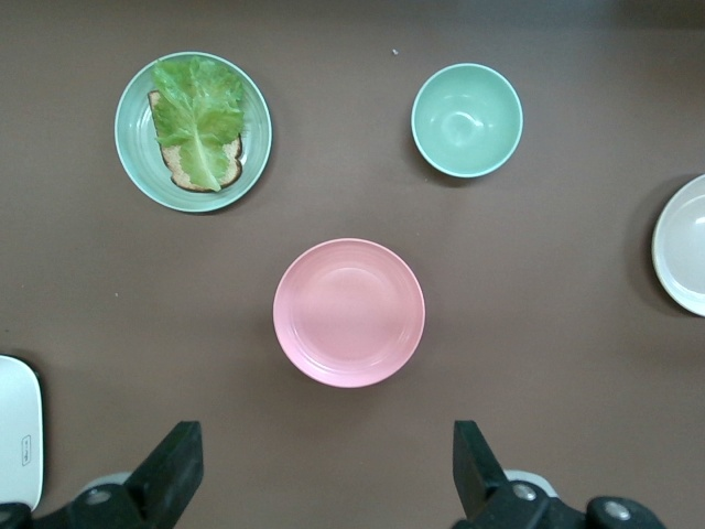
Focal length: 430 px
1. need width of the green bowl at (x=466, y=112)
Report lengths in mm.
134 millimeters
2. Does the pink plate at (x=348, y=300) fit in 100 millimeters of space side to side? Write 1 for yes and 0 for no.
0
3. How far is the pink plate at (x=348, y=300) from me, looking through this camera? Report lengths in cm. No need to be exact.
58 centimeters
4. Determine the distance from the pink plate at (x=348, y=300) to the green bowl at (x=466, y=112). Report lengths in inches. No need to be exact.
11 inches
